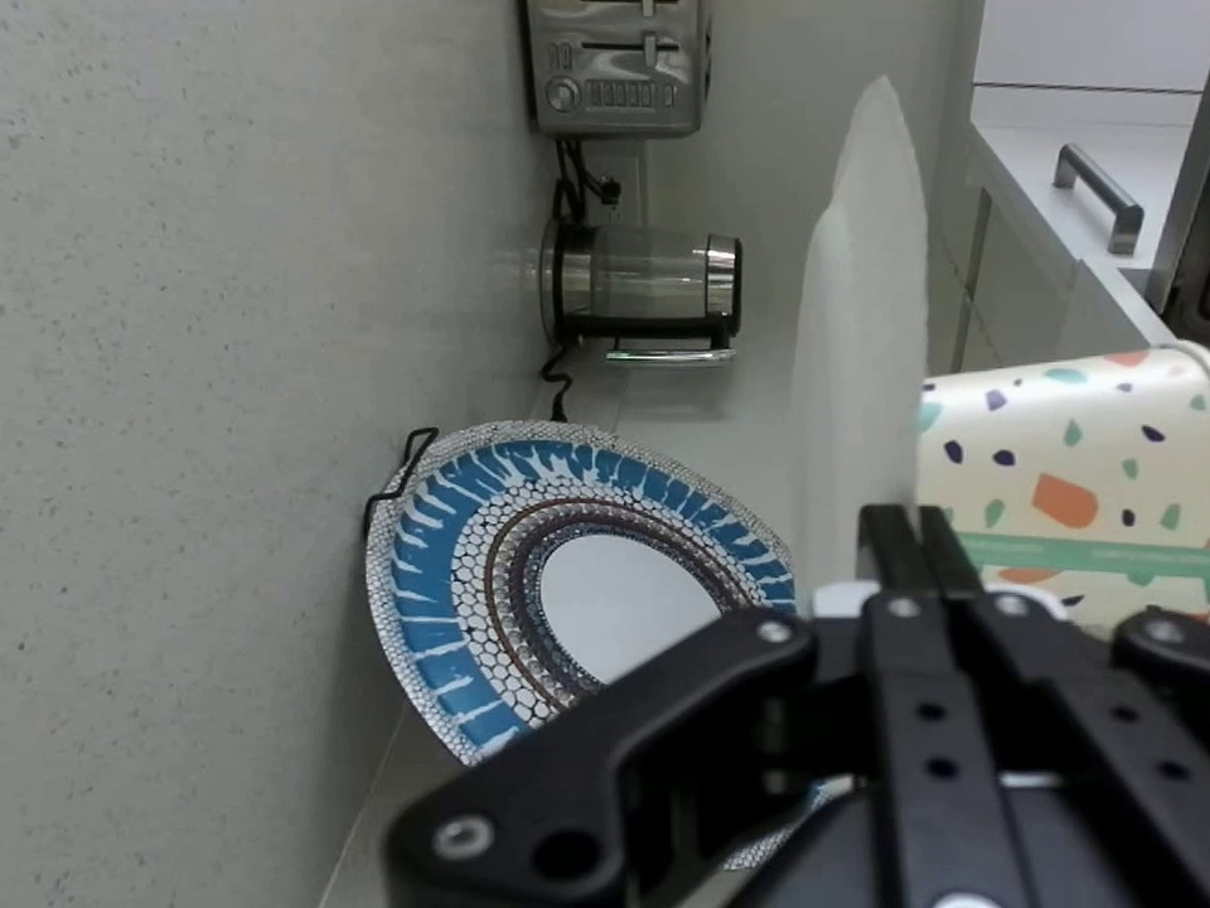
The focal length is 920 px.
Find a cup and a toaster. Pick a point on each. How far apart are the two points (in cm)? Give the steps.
Cup: at (1082, 452), depth ≈ 20.3 cm
Toaster: at (616, 48), depth ≈ 98.3 cm
Difference in the image plane ≈ 47.6 cm
Depth difference = 98.3 - 20.3 = 78.0 cm
Distance = √(difference in the image plane² + depth difference²) = √(47.6² + 78.0²) = 91.4 cm
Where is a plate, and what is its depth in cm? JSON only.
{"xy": [561, 552], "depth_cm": 73.4}
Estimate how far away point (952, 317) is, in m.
1.15
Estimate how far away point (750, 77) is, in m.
1.27
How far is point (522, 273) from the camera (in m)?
1.04
